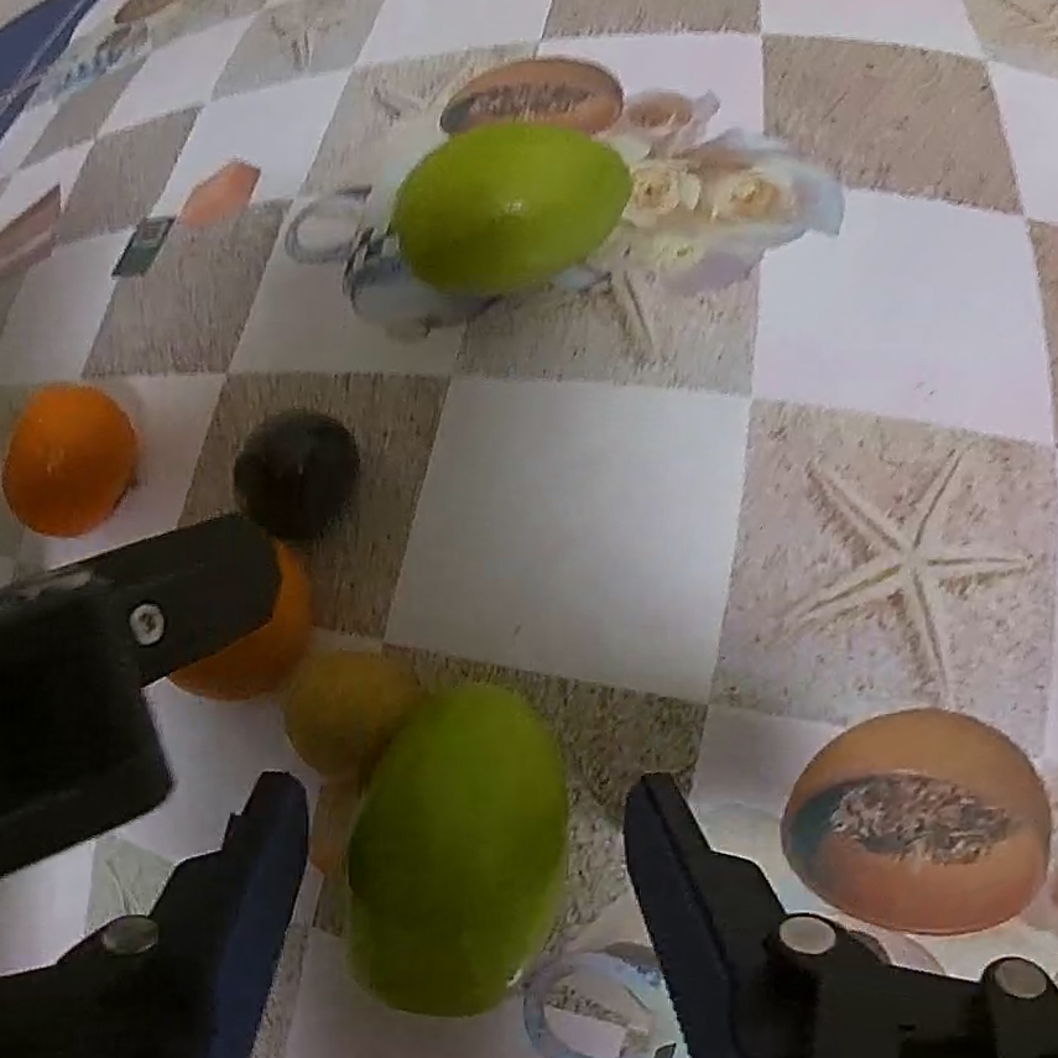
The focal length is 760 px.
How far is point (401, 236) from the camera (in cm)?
14.5
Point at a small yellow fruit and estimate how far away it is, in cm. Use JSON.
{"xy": [349, 704], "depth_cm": 13.2}
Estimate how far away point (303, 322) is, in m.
0.184
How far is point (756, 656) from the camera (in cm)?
12.8
